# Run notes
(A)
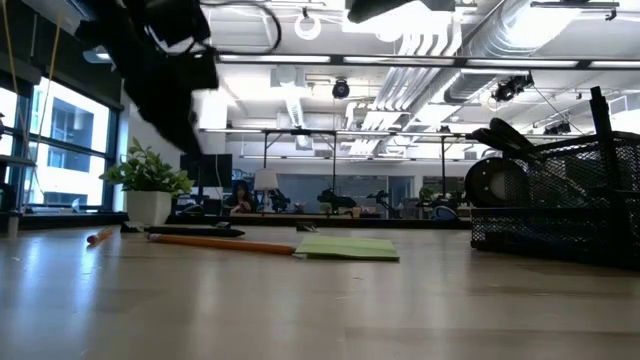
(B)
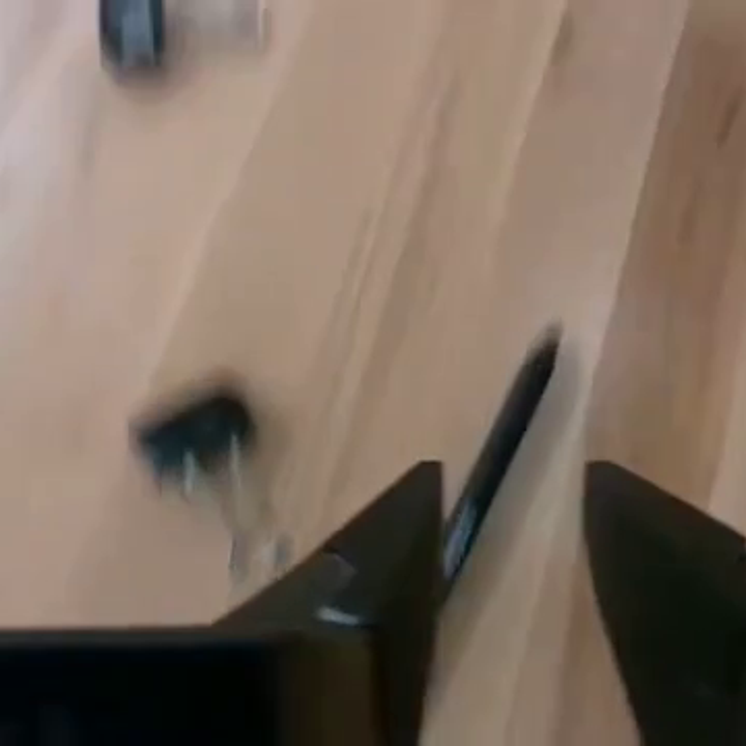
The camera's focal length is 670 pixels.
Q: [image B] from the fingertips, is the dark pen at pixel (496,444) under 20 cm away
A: yes
